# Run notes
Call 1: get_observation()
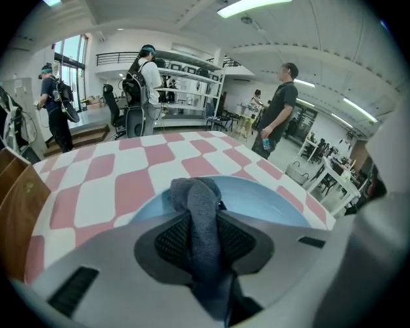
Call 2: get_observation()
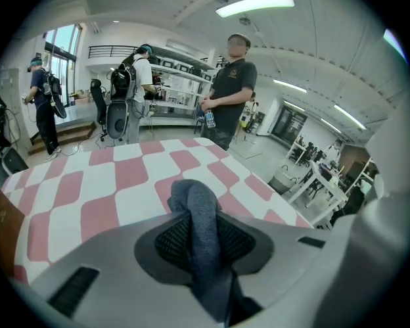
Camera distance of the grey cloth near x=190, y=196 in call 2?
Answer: 96 mm.
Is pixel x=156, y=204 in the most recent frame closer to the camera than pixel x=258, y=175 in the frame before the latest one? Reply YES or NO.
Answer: YES.
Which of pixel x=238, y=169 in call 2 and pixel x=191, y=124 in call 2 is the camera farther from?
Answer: Pixel x=191, y=124 in call 2.
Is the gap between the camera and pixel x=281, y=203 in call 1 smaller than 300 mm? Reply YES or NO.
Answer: YES.
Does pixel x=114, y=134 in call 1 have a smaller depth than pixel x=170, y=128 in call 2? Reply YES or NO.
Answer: YES.
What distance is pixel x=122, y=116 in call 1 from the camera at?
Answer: 1492 mm.
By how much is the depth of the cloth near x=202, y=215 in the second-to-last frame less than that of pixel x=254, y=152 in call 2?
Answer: 2822 mm.
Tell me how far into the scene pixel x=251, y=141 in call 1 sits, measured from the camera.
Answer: 3141 mm.
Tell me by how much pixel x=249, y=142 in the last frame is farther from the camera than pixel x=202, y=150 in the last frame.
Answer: 3342 mm.
